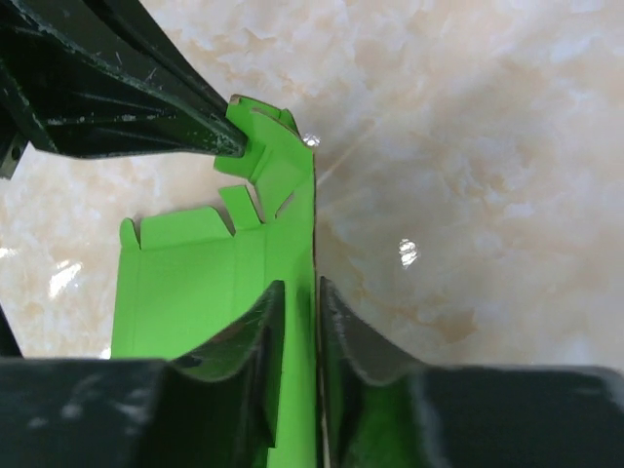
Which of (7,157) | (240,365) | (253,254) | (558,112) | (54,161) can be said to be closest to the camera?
(240,365)

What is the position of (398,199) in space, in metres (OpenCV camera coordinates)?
(0.047, -0.021, 0.209)

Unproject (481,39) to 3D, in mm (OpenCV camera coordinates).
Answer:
(90, -105, 201)

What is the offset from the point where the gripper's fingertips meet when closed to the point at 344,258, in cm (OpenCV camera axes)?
(2.2, -0.8, 6.8)

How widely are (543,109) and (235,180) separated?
0.177 metres

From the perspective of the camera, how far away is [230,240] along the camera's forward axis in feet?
0.796

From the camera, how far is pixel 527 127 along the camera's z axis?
189 millimetres

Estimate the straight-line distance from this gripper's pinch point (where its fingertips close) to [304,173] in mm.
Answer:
51

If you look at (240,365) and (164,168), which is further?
(164,168)

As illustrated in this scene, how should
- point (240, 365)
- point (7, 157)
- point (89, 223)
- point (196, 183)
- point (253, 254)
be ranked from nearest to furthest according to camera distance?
point (240, 365) → point (7, 157) → point (253, 254) → point (196, 183) → point (89, 223)

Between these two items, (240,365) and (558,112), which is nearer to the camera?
(240,365)

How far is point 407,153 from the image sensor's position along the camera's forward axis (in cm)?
20.9

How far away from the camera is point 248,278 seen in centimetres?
23.5

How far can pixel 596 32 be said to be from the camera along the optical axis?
182 millimetres

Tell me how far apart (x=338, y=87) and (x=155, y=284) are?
17.6 cm

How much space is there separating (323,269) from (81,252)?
0.654 feet

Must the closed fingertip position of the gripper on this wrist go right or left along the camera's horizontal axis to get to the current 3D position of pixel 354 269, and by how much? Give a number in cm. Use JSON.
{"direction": "right", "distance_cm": 2.7}

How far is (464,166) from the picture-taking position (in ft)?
0.650

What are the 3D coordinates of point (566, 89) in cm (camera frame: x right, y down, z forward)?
(12.4, -7.2, 18.4)

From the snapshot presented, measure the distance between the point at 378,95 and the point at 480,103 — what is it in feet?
0.180

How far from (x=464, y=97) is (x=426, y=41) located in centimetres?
4.0

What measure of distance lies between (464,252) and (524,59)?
102mm

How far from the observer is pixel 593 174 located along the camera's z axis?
0.580ft

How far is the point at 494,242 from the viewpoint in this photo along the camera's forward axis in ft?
0.621

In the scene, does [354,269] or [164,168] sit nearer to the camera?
[354,269]

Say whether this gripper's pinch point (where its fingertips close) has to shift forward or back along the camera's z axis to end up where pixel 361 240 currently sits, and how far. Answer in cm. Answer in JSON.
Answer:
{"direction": "forward", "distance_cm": 6.5}

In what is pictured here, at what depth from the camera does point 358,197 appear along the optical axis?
8.55 inches
